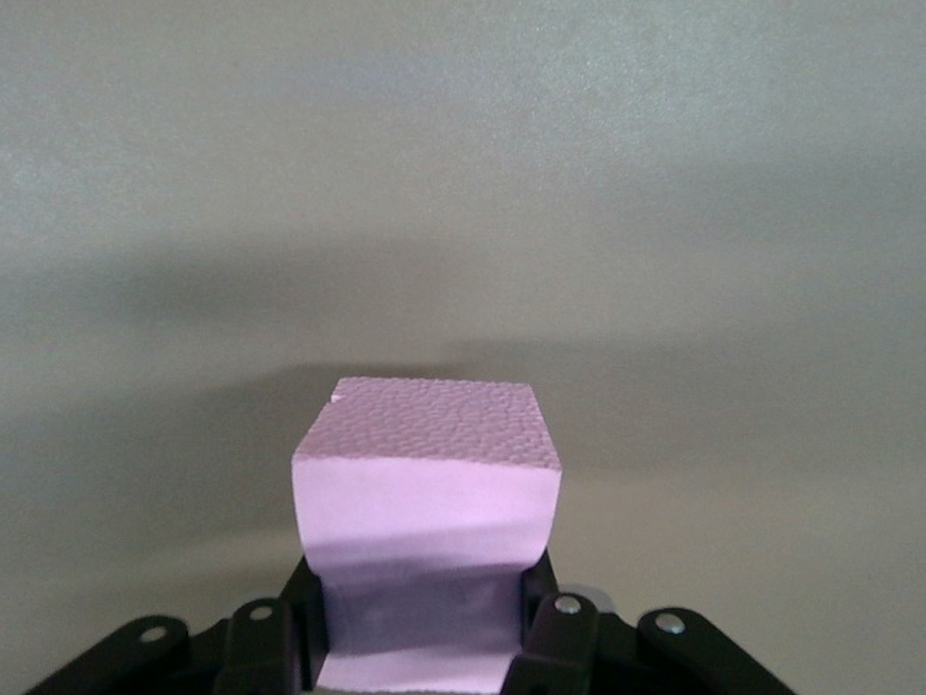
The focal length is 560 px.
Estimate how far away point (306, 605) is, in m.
0.120
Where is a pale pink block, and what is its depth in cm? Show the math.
Location: (426, 481)
Edge pixels: (300, 532), (547, 539)
Apparent size = √((547 - 300)² + (539 - 532)²) = 247 px
True size ≈ 5.4 cm
Distance = focal length × true size / apparent size = 560 × 5.4 / 247 = 12.2 cm
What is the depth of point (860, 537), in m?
0.274
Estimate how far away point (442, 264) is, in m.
0.219
